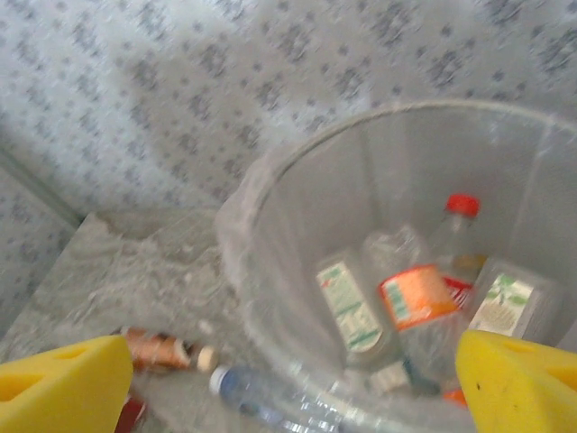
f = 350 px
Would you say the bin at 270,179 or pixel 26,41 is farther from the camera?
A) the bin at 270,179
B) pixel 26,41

B)

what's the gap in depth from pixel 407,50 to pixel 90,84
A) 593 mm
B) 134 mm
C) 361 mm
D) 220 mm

B)

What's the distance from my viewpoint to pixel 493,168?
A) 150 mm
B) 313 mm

B)

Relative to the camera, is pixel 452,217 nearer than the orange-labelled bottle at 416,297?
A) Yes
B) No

B)

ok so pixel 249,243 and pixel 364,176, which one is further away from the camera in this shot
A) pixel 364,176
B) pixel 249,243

A)

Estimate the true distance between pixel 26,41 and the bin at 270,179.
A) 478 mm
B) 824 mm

A)

